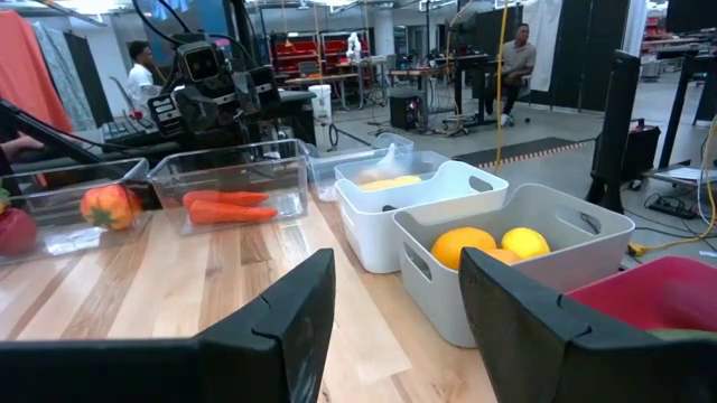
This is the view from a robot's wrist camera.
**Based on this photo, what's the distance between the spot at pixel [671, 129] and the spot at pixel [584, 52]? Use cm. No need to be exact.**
298

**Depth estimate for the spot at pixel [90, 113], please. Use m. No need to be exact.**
4.02

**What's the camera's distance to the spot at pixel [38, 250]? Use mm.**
534

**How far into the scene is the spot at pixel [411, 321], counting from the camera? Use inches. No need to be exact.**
13

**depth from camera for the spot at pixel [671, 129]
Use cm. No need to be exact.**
280

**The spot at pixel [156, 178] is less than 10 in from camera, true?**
Nope.

